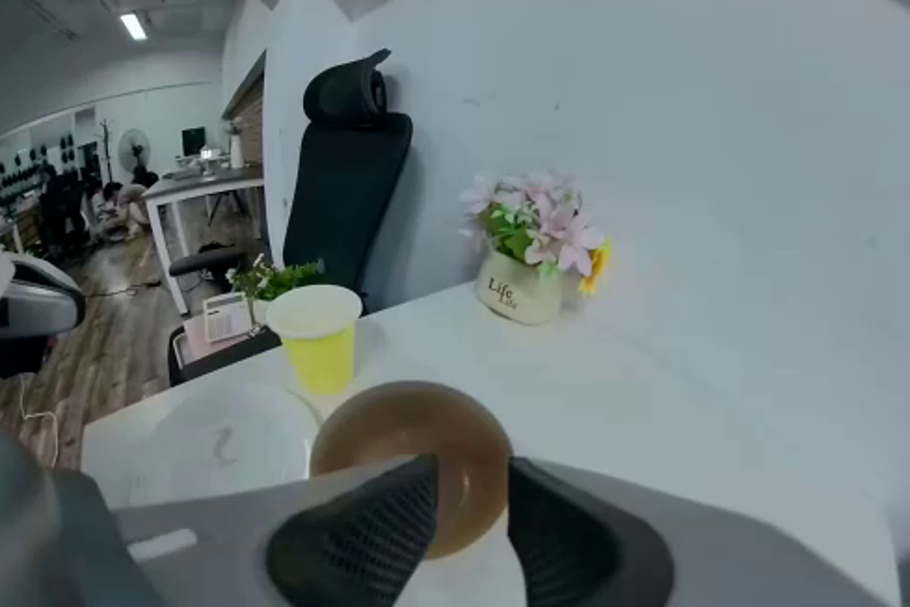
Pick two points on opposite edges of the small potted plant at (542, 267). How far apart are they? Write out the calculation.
True size: about 19.0 cm
Edges: (521, 178), (554, 317)
Size in pixels = sqrt((554 - 521)^2 + (317 - 178)^2) = 143 px
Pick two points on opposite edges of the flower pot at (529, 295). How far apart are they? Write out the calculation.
True size: about 11.7 cm
Edges: (478, 276), (559, 304)
Size in pixels = sqrt((559 - 478)^2 + (304 - 276)^2) = 86 px
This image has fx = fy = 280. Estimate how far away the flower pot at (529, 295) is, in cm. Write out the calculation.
Depth = focal length * true size / size in pixels = 280 * 11.7 / 86 = 38.1 cm
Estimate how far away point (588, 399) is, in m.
0.282
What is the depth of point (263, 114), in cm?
78.4
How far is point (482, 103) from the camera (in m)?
0.417
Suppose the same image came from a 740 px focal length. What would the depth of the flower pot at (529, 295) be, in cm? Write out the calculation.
Depth = focal length * true size / size in pixels = 740 * 11.7 / 86 = 100.7 cm
